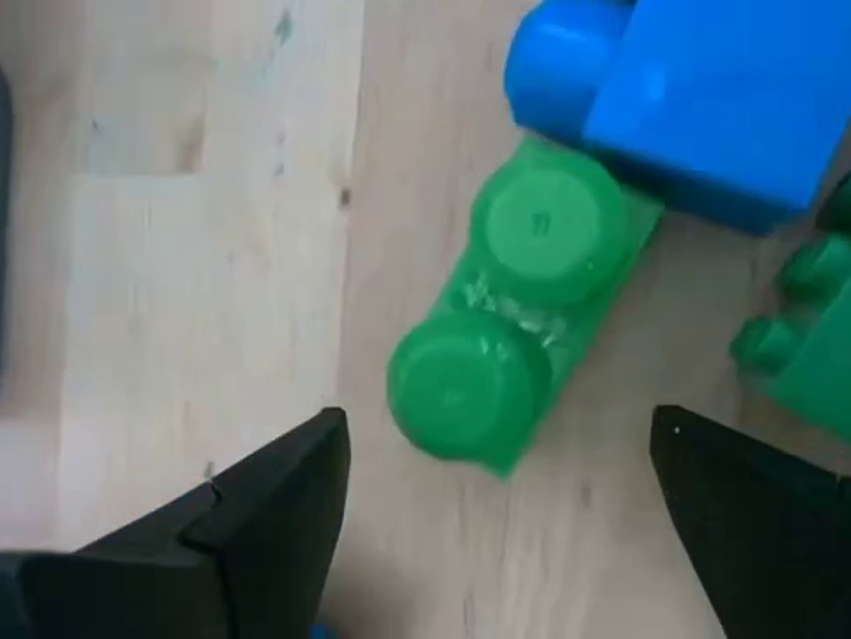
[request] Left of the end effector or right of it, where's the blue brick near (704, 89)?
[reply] In this image, the blue brick near (704, 89) sits on the gripper's right.
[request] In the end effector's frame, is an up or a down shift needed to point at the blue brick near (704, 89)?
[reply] To aim directly at the blue brick near (704, 89), the end effector must shift, in its own frame, up.
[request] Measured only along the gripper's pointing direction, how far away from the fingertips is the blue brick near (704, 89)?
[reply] Along the tool axis, the blue brick near (704, 89) sits beyond the tool tip by 0.9 centimetres.
